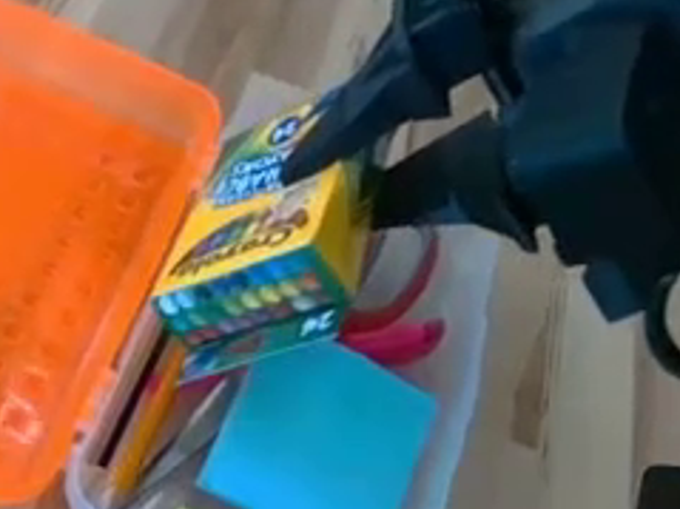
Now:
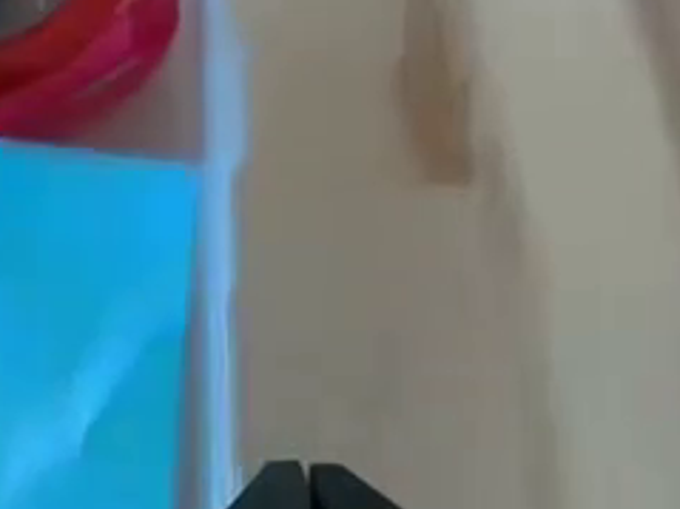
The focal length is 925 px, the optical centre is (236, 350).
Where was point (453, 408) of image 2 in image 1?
out of view
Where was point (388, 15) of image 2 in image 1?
[520, 357]
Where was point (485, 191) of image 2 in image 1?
[540, 452]
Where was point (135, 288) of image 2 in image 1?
[401, 438]
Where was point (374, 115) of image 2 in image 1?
[501, 400]
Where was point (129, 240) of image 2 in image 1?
[404, 420]
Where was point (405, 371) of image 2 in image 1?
out of view
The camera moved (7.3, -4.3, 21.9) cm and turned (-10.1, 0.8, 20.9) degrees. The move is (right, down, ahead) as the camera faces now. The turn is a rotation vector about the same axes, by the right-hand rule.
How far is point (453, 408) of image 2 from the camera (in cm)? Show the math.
In image 1: out of view, so can't triangulate
Depth by eye ≈ 16.8 cm
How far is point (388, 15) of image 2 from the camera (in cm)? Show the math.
In image 1: (520, 357)
Lens distortion: small
Without the rotation = (520, 357) rotated by (10.1, -0.8, -20.9) degrees = (466, 94)
Parallax in y = 94 − 15 = 79 px
Pixels from centre = 94 − 350 = -256 px
Depth = (focal length × move down − pixels from centre × move ahead) / parallax = (925 × (-4.3) − (-256) × 21.9) / 79 = (-3977.5 − (-5606.4)) / 79 = 1628.9 / 79 = 20.6 cm
